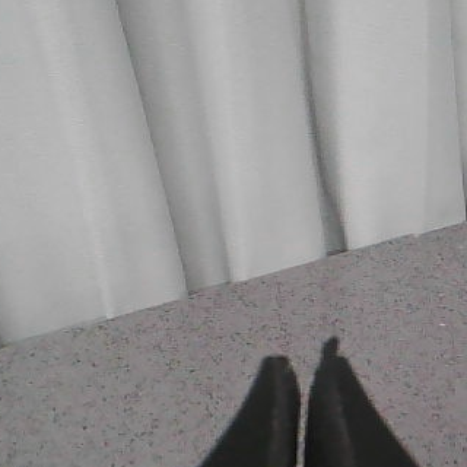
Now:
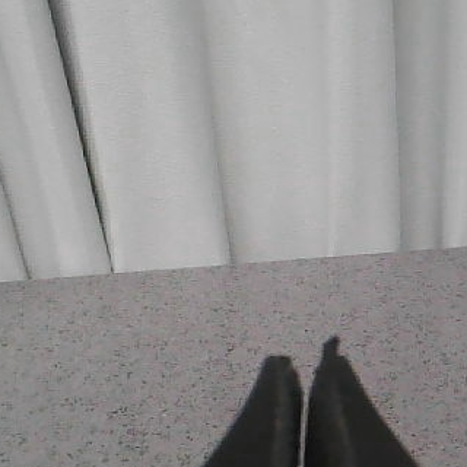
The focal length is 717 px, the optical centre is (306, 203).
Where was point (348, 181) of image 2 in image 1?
[111, 240]
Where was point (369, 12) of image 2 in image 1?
[97, 60]
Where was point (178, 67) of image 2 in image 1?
out of view
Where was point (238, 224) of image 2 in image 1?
out of view
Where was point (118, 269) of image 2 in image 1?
out of view
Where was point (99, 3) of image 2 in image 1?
out of view
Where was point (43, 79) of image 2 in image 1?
out of view
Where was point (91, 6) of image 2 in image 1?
out of view
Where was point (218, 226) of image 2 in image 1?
out of view
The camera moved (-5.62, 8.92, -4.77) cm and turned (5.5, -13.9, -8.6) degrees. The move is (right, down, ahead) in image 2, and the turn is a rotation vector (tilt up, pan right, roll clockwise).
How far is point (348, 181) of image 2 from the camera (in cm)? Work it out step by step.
Same point in image 1: (111, 240)
Lens distortion: small
Corrected for the turn = (111, 240) rotated by (-5.5, 13.9, 8.6) degrees = (280, 291)
Shift in y = 291 - 181 = 110 px
Pixels from centre = 291 - 203 = 88 px
Depth = (focal length * move down - pixels from centre * move ahead) / shift = (717 * 8.92 - 88 * (-4.77)) / 110 = (6395.64 - (-419.76)) / 110 = 6815.4 / 110 = 62.0 cm
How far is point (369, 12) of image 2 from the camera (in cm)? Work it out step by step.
Same point in image 1: (97, 60)
Lens distortion: small
Corrected for the turn = (97, 60) rotated by (-5.5, 13.9, 8.6) degrees = (295, 119)
Shift in y = 119 - 12 = 107 px
Pixels from centre = 119 - 203 = -84 px
Depth = (focal length * move down - pixels from centre * move ahead) / shift = (717 * 8.92 - (-84) * (-4.77)) / 107 = (6395.64 - 400.68) / 107 = 5994.96 / 107 = 56.0 cm
